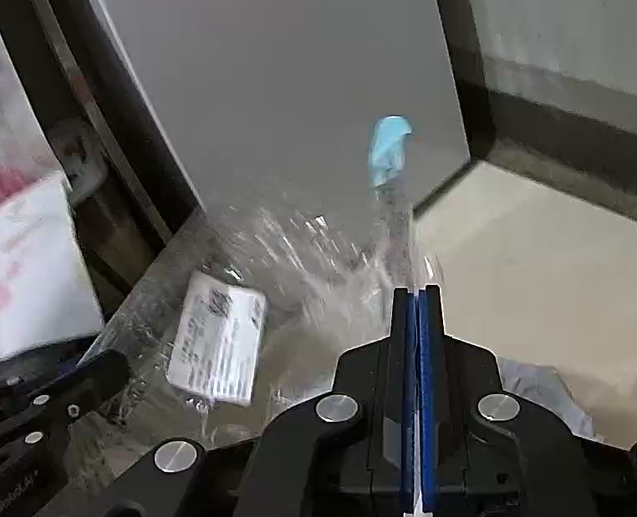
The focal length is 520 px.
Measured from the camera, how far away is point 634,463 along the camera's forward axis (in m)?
0.062

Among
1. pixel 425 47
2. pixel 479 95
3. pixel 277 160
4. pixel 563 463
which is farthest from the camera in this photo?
pixel 479 95

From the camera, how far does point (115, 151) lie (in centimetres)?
74.3

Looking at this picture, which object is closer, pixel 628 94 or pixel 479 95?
pixel 628 94

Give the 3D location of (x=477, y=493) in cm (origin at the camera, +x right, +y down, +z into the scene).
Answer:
(2.2, 3.6, 6.9)

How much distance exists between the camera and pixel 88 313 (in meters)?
0.319

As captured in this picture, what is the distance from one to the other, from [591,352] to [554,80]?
474 mm

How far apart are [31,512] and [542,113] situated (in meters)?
0.951

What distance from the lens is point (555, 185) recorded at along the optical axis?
2.888 ft

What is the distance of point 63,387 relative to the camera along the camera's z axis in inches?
7.18

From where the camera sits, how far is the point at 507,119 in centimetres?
94.1

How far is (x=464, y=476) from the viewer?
0.072 meters

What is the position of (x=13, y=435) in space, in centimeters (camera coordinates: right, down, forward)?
(-10.5, 6.3, 14.5)

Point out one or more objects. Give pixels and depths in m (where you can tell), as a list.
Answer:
- trash bin [542, 394]
- clear snack wrapper [391, 194]
- clear plastic container [257, 277]
- flowered desk [15, 269]: 0.350 m

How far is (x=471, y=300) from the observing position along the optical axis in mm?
781

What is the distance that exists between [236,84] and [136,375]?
50.4 centimetres

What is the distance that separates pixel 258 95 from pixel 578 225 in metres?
0.563

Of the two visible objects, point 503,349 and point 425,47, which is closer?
point 503,349
